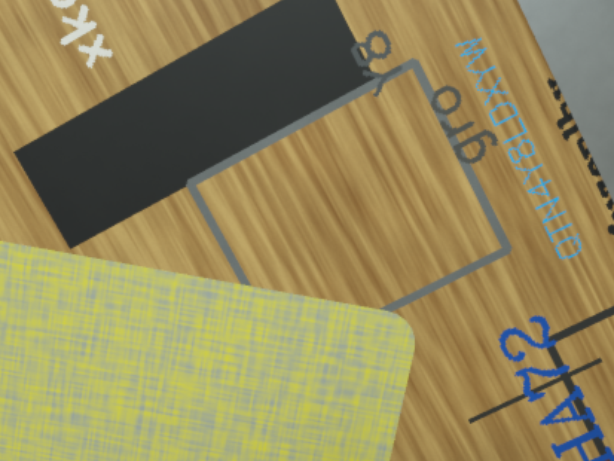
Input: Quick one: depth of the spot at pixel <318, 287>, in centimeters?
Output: 30.9 cm
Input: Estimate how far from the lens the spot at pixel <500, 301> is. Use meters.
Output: 0.312 m
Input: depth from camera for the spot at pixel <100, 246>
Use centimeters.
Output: 30.5 cm
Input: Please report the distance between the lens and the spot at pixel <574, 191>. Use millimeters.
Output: 305 mm
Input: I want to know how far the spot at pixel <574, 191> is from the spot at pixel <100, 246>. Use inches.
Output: 6.8 in
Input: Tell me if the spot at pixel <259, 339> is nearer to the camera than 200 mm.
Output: nope
